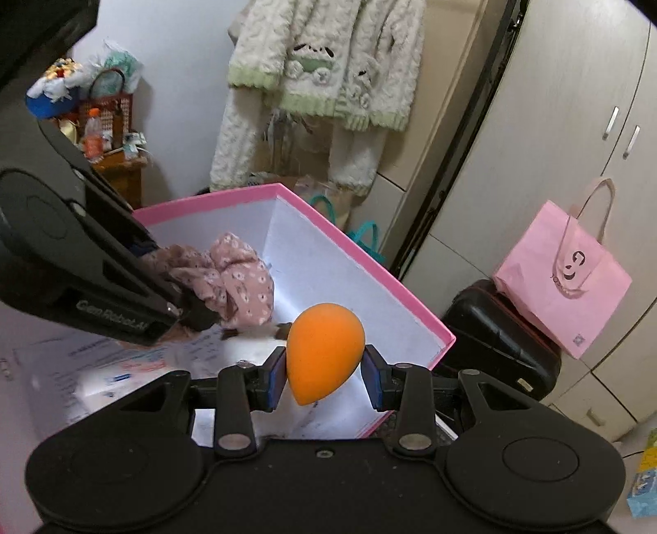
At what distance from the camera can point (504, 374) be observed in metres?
0.630

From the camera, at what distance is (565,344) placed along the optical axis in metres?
0.554

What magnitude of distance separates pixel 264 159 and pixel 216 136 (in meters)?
0.294

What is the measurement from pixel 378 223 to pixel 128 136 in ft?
3.263

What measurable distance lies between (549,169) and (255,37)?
0.780 meters

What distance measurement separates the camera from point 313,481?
1.85 inches

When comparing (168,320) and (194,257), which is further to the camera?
(194,257)

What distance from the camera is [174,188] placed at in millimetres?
1296

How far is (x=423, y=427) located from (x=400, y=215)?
1087mm

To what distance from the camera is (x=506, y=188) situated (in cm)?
68.6

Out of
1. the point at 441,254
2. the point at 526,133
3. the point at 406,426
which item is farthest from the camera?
the point at 441,254

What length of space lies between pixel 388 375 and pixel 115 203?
164mm

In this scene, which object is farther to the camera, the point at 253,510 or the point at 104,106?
the point at 104,106

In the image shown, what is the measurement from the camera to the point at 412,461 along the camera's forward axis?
51mm

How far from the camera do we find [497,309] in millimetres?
670

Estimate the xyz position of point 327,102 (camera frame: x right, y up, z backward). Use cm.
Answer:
(1.0, 47.3, -69.1)

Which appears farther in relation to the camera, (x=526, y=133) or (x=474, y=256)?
(x=474, y=256)

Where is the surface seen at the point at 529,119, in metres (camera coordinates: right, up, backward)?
(0.524, 0.425, -0.567)

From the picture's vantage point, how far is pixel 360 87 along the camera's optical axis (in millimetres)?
734

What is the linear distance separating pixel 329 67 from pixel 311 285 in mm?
647

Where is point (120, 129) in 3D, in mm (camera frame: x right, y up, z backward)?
(-665, 511, -745)

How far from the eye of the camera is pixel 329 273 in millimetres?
260

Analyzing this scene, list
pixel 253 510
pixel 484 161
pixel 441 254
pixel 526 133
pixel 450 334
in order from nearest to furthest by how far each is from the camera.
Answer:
pixel 253 510, pixel 450 334, pixel 526 133, pixel 484 161, pixel 441 254
